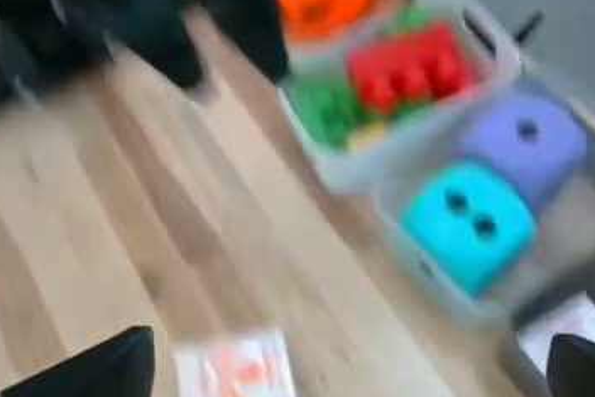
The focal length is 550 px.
If something were placed exactly halfway between the card at (x=239, y=374) and the teal die at (x=472, y=228), would it appear to the right of the card at (x=239, y=374)?
Yes.
If paper is unrolled rightward across the image from beyond both, which of the teal die at (x=472, y=228) or the card at (x=239, y=374) vanishes under it second?
The teal die.
If you push the purple die at (x=526, y=135) sideways from its left side, as seen from the camera, does it move away from the gripper or toward the gripper?
Away from the gripper.
If the purple die at (x=526, y=135) were pushed directly toward the centre of the photo, which way would it move in the image, right or left?
Left.
